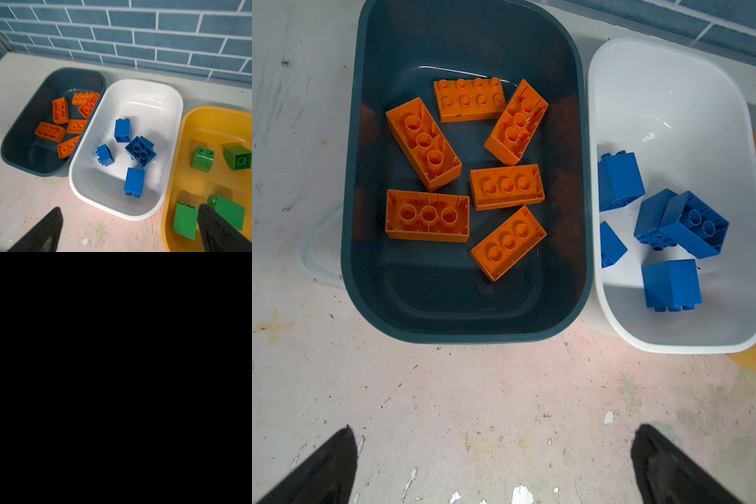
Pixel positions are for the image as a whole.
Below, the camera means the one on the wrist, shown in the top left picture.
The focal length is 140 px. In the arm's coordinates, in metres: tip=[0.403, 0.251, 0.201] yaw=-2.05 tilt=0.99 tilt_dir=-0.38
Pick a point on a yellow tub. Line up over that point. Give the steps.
Yellow tub: at (229, 122)
Going straight down, the gripper lands at: (140, 215)
Gap right in the picture ~ 0.175 m
Gap up in the picture ~ 0.144 m
Picture right, in the arm's axes = (cos(yaw), sin(yaw)) = (cos(-2.05), sin(-2.05)) = (-0.461, -0.887)
Picture up, in the arm's axes = (-sin(yaw), cos(yaw)) = (0.887, -0.461)
Move = gap right * picture right + gap up * picture up = 0.175 * (-0.461, -0.887) + 0.144 * (0.887, -0.461) = (0.047, -0.222) m
Target = tip + move = (0.403, 0.251) + (0.047, -0.222) = (0.450, 0.029) m
Length of the move = sqrt(0.047**2 + (-0.222)**2) = 0.227 m
Lined up already (within 0.02 m)? 0.227 >= 0.02, so no
